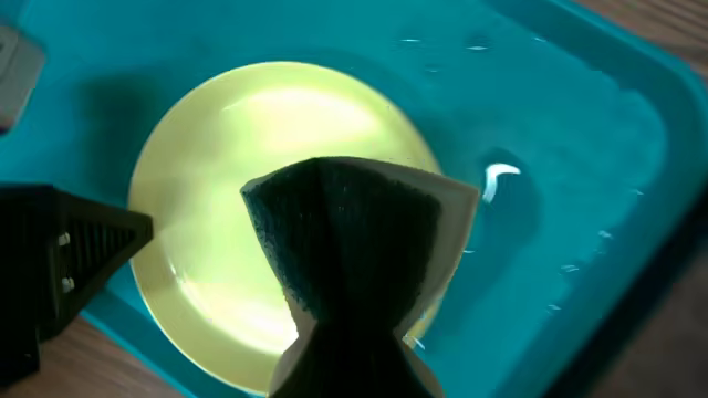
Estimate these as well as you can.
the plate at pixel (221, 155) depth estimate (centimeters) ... 21.8
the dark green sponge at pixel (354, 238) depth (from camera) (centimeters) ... 7.5
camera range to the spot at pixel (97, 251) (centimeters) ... 17.9
